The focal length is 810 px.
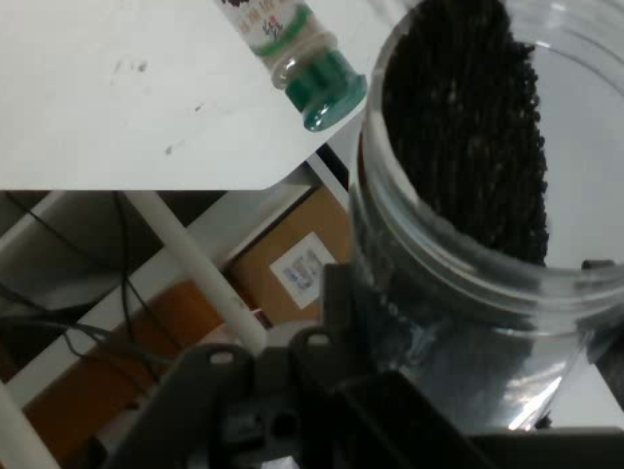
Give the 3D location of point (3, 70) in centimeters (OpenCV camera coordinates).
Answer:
(-13.8, -7.4, 37.0)

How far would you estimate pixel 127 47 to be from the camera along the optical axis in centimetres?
42.0

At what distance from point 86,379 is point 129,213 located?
277mm

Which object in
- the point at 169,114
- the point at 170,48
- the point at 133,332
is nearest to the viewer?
the point at 170,48

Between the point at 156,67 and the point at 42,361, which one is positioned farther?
the point at 42,361

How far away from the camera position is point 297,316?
133.4 cm

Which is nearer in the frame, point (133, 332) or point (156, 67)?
point (156, 67)

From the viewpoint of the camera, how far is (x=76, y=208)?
133.7cm

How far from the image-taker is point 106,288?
1.589 metres

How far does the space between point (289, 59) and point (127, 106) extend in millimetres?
143

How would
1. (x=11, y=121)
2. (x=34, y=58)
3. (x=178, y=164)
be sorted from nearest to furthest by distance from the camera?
(x=34, y=58) → (x=11, y=121) → (x=178, y=164)

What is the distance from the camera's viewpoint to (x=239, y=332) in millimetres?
1157

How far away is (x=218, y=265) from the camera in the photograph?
1.361 meters

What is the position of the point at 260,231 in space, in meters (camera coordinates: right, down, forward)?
(-0.086, -0.006, 1.352)

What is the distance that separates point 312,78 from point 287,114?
0.307 m

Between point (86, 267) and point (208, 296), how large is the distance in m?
0.441

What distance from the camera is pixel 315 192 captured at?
132.1 cm

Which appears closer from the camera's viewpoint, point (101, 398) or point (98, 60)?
point (98, 60)

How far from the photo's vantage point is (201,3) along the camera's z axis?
0.429 m

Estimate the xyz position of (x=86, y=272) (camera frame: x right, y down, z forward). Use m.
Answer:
(-0.423, 0.071, 1.553)

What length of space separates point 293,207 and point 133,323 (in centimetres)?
31.3

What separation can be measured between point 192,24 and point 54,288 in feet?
3.981

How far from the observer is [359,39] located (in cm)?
63.2
